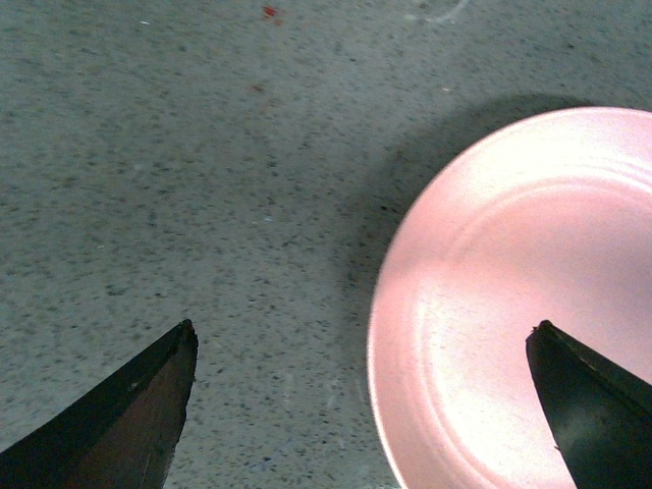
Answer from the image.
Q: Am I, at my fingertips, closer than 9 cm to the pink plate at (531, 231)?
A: no
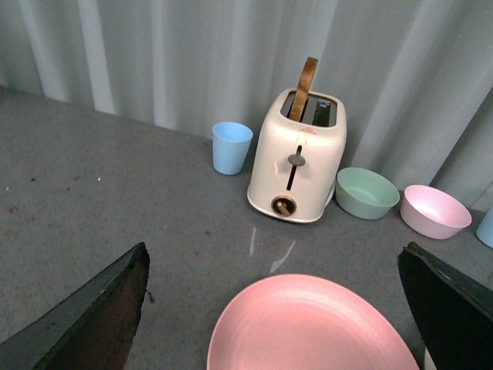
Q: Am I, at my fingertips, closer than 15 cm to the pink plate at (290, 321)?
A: no
